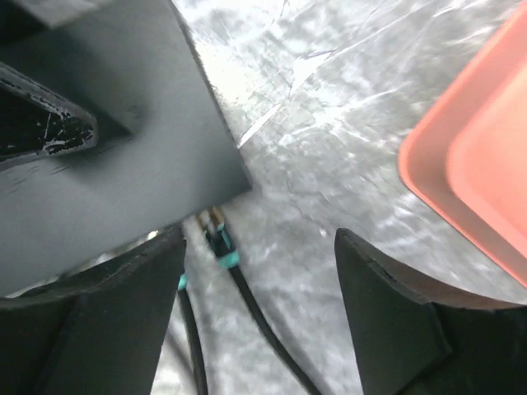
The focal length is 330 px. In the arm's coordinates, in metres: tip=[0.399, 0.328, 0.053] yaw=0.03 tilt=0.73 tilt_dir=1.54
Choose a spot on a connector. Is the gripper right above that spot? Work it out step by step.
Connector: at (211, 220)
Spot straight below the gripper: (258, 219)
Gap right in the picture ≈ -0.025 m
Gap up in the picture ≈ 0.001 m
Picture right, in the arm's axes = (cos(yaw), sin(yaw)) = (cos(0.03), sin(0.03)) = (1.000, 0.030)
Picture up, in the arm's axes = (-sin(yaw), cos(yaw)) = (-0.030, 1.000)
Move = gap right × picture right + gap up × picture up = -0.025 × (1.000, 0.030) + 0.001 × (-0.030, 1.000) = (-0.025, 0.000) m
New position = tip + move = (0.399, 0.328) + (-0.025, 0.000) = (0.374, 0.328) m
Distance to move = √((-0.025)² + 0.000²) = 0.025 m
Lined up (within 0.02 m)? 0.025 ≥ 0.02, so no
